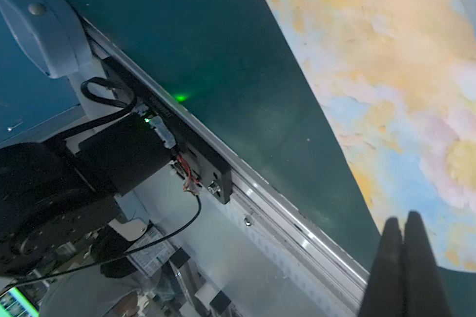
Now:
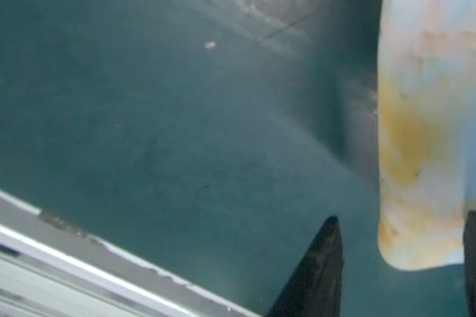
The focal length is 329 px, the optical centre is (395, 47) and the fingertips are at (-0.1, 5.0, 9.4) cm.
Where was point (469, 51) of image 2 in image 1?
[362, 141]
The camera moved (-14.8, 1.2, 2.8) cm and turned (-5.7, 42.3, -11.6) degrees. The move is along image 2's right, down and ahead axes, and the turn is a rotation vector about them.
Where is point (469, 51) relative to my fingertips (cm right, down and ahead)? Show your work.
Same point in image 1: (362, 141)
Lens distortion: small
Corrected for the turn = (362, 141) rotated by (5.7, -42.3, 11.6) degrees = (8, 97)
Parallax in x = 8 - 469 = -461 px
Pixels from centre = 8 - 395 = -387 px
Depth = (focal length * move right - pixels from centre * move ahead) / parallax = (329 * (-14.8) - (-387) * 2.8) / (-461) = (-4869.2 - (-1083.6)) / (-461) = -3785.6 / (-461) = 8.2 cm
Right of the camera = (x - centre x) * depth / focal length = (469 - 395) * 8.2 / 329 = 1.8 cm
Down from the camera = (y - centre y) * depth / focal length = (51 - 47) * 8.2 / 329 = 0.1 cm
From the fingertips = (right, down, depth) - fingertips = (1.8, 0.1, 8.2) - (-0.1, 5.0, 9.4) = (1.9, -4.9, -1.2) cm
Between the fingers? no
